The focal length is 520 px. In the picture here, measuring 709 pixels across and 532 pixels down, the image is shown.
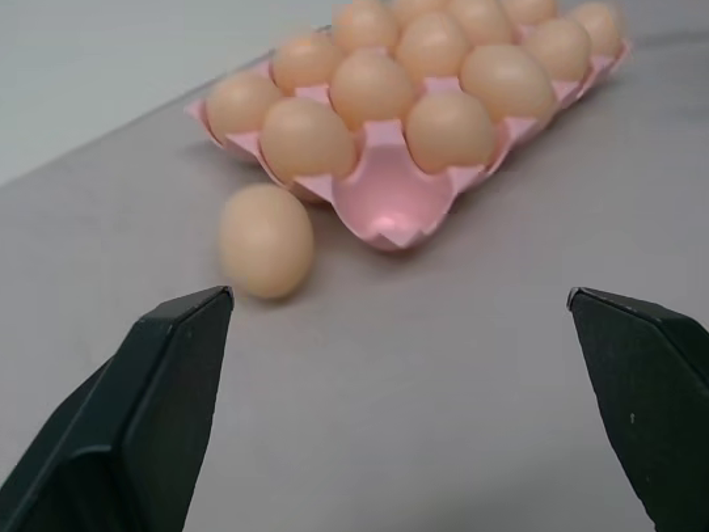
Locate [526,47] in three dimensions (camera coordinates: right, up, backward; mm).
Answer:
(89, 113, -268)

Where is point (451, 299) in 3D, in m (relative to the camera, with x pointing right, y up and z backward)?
(0.038, -0.013, -0.204)

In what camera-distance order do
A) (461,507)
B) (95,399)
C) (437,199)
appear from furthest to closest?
(437,199) → (461,507) → (95,399)

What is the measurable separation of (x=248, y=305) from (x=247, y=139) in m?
0.08

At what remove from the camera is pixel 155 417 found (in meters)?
0.07

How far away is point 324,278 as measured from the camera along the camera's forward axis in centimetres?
21.1

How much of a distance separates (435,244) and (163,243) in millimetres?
118

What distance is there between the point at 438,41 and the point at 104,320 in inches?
7.99

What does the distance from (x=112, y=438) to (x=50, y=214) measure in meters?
0.21

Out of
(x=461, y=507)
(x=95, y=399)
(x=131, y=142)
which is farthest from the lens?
(x=131, y=142)

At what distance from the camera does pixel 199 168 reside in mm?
257

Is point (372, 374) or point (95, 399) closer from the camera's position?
point (95, 399)

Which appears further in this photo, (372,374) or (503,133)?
(503,133)

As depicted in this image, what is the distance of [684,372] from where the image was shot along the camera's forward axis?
0.07 metres

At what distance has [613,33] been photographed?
0.963 ft

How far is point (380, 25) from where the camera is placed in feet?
0.91

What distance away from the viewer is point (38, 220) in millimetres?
230

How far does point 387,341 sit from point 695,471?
0.415ft

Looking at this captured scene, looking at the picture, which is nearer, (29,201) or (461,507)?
(461,507)

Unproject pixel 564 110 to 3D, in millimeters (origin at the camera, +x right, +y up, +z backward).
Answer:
(124, 92, -306)

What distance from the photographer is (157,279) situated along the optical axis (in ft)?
0.68

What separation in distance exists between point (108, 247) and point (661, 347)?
8.23 inches

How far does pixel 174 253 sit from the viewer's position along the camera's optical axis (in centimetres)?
21.6
